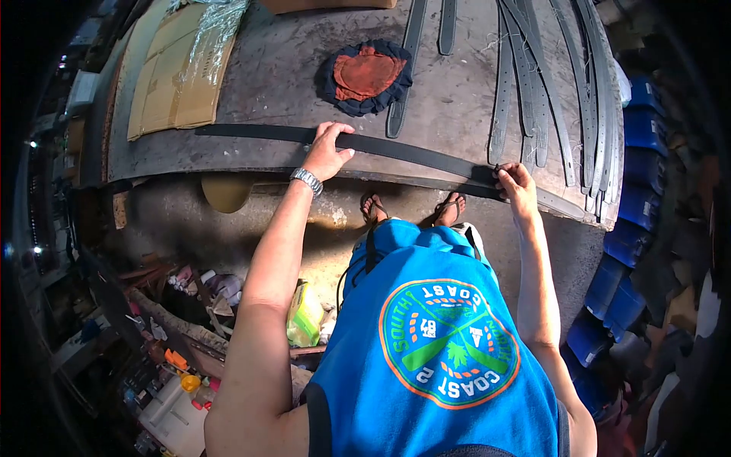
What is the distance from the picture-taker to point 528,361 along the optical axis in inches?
8.16

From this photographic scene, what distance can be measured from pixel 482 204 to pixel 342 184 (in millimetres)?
788

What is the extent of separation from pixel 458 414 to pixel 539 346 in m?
0.248

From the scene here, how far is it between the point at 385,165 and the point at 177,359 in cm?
161.0

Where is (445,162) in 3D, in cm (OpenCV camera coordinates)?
(15.3, -15.6, 43.8)

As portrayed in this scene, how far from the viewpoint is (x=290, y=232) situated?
35.2cm

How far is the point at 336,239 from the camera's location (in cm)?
144.1

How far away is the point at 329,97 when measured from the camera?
0.422m

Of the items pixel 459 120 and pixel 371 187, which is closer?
pixel 459 120

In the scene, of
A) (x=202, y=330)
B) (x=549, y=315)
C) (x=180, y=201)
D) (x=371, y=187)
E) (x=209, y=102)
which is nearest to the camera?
(x=549, y=315)

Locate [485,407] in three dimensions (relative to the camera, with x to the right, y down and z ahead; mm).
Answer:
(108, 157, 156)

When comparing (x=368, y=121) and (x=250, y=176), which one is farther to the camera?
(x=250, y=176)

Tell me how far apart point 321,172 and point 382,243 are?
21.3 cm

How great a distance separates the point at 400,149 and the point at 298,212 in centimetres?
24.0

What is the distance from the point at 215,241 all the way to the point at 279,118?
5.115 feet

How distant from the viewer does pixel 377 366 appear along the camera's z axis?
19.8 centimetres

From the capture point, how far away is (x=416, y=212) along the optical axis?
4.138ft

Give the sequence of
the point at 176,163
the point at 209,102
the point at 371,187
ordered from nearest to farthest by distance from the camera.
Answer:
the point at 209,102
the point at 176,163
the point at 371,187

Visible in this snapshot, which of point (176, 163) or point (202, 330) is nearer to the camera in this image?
point (176, 163)

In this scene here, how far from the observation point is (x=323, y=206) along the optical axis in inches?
52.65

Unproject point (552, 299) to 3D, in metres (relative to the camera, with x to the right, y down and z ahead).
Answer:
(0.315, 0.103, 0.303)

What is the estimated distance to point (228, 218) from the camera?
145.8 centimetres

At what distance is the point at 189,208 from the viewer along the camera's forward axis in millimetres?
1532
